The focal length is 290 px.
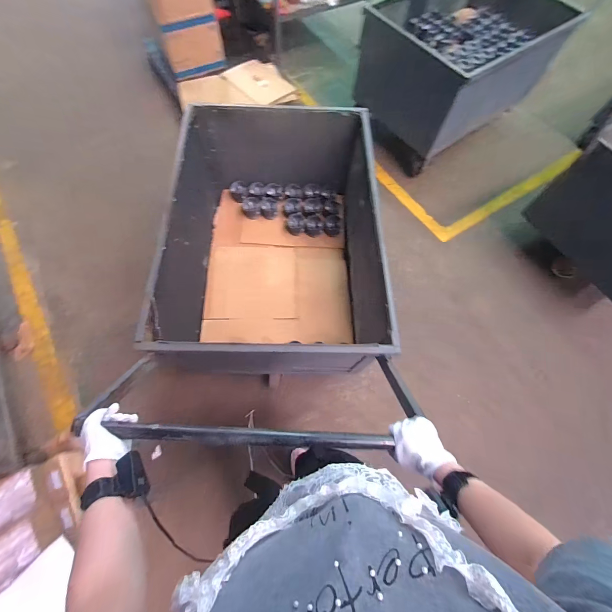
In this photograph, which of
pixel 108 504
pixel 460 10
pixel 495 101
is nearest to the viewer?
pixel 108 504

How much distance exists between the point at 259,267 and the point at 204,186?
53.0 cm

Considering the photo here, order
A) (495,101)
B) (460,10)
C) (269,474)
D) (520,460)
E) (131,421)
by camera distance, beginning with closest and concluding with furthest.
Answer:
(131,421), (269,474), (520,460), (495,101), (460,10)

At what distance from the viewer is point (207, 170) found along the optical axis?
1522 mm

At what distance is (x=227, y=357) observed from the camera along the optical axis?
4.701 ft

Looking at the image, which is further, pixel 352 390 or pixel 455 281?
pixel 455 281

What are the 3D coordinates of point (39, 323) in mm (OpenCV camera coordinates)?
(-1412, 93, 1563)

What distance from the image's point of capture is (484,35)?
1781 millimetres

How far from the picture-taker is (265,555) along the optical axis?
27.3cm

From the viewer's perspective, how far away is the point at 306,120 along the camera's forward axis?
1.485 meters

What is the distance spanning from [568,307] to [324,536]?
203.4 cm

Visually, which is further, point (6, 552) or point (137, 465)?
point (6, 552)

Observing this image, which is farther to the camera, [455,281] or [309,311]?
[455,281]

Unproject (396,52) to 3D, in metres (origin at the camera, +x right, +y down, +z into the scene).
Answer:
(0.528, -1.483, 1.723)

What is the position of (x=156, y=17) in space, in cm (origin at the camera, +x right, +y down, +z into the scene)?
(-101.6, -195.4, 199.6)

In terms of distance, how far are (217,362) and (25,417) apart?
31.05 inches

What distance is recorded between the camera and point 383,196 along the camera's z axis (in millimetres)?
1831

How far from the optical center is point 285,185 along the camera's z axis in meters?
1.638

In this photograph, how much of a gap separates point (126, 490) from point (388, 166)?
7.563 ft

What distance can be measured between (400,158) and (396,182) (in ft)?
0.503

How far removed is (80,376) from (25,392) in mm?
200

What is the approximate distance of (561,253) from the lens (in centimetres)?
163.2

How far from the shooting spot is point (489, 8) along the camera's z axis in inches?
73.84
